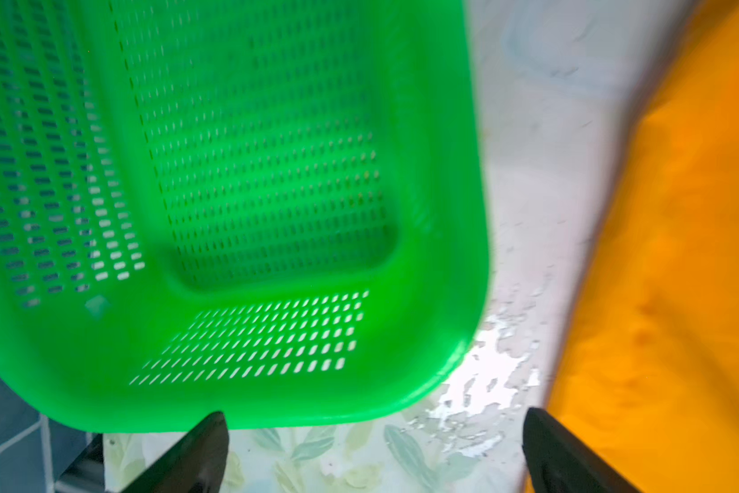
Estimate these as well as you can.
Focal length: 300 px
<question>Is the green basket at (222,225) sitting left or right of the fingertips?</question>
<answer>left</answer>
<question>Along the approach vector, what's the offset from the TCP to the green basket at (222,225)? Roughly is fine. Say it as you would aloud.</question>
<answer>fifteen centimetres</answer>
